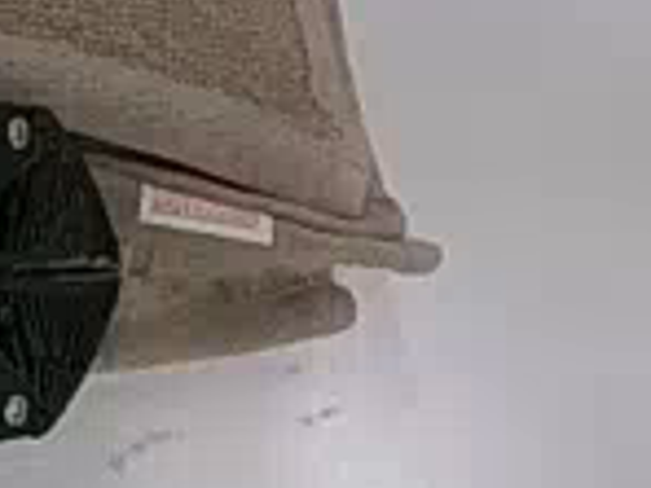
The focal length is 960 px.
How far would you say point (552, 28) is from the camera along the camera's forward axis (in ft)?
1.112

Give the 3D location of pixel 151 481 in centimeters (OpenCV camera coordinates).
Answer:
(-3.8, 5.3, 21.7)

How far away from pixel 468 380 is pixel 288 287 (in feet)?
0.230

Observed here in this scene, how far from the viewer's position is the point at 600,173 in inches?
13.35

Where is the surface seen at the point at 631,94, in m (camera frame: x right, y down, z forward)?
(0.119, -0.058, 0.360)

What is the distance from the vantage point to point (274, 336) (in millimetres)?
239

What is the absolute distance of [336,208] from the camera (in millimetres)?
248

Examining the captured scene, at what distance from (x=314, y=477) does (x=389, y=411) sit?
0.031 meters

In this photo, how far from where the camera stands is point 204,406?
0.228 metres

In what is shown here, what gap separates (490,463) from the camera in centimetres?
28.0

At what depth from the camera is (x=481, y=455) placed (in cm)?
27.8

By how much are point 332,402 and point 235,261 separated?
49mm

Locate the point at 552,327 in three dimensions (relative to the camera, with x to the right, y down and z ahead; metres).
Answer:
(0.075, 0.028, 0.308)

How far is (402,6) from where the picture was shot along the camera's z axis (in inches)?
11.67

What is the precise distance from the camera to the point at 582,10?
1.154ft

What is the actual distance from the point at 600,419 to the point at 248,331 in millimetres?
142
